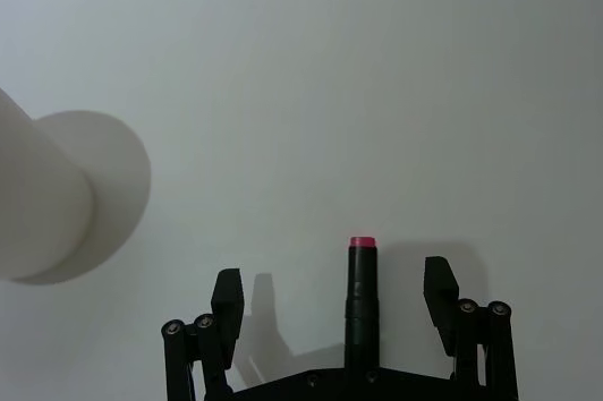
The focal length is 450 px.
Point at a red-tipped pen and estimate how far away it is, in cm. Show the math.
Position in the image: (361, 299)
Opposite edges: (346, 307), (379, 307)
Size in pixels = 379 - 346 = 33 px
True size ≈ 1.5 cm
Depth = focal length · true size / size in pixels = 450 · 1.5 / 33 = 20.5 cm
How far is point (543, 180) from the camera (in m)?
0.248
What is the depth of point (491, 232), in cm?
23.7
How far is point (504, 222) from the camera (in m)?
0.239
